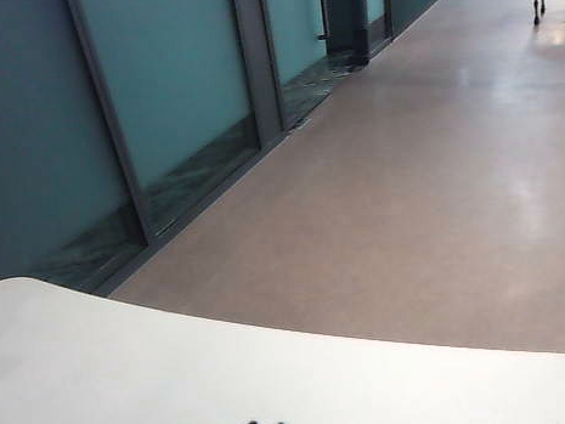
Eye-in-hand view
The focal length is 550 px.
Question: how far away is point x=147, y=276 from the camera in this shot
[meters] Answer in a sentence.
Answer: In this image, the depth of point x=147, y=276 is roughly 2.063 meters.

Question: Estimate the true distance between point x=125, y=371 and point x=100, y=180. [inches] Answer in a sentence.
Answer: Taking depth into account, point x=125, y=371 and point x=100, y=180 are 60.5 inches apart.

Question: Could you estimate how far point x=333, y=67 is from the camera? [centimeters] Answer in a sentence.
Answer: Relative to the camera, point x=333, y=67 sits at a depth of 379.5 centimeters.

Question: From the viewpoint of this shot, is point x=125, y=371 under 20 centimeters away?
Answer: No

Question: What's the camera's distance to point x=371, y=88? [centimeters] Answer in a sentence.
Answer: The depth of point x=371, y=88 is 367.3 centimeters.

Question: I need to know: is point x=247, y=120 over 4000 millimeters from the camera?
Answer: No

